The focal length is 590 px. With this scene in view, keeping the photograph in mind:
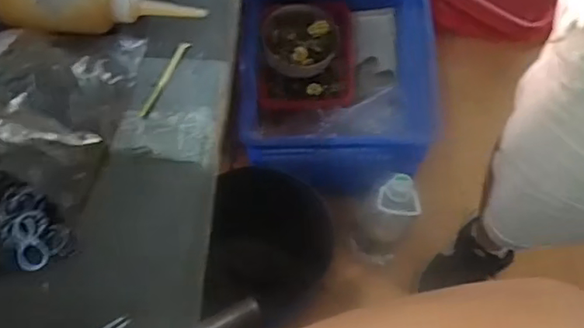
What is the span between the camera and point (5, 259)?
0.44 metres

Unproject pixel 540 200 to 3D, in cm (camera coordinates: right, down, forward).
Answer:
(26.3, 3.9, 64.0)

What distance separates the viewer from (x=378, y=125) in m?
1.17

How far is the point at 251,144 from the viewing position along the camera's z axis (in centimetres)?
109.3

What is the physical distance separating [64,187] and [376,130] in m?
0.79

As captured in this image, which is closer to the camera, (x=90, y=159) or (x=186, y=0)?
(x=90, y=159)

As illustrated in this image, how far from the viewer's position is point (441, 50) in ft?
4.61

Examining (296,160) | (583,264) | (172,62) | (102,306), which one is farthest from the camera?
(583,264)

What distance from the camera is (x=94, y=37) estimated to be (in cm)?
52.0

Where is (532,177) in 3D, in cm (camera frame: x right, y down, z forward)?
(24.9, 1.4, 62.7)

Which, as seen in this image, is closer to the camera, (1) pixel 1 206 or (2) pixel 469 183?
(1) pixel 1 206

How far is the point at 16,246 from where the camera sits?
44.6cm

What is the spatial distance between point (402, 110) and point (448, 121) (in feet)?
0.94

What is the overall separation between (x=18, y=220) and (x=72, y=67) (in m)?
0.14

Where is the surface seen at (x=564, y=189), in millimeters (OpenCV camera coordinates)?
(270, 26, 602)

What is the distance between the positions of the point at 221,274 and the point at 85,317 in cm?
46.9

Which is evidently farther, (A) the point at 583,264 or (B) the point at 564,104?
(A) the point at 583,264

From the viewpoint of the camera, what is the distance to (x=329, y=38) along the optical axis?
1.32 m

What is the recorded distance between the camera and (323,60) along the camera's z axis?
51.94 inches

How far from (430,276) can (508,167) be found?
0.54 metres

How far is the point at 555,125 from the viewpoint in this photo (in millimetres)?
548

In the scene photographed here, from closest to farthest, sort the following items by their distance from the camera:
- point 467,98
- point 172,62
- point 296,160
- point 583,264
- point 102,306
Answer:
point 102,306
point 172,62
point 296,160
point 467,98
point 583,264

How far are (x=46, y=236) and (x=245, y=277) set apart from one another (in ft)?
1.62
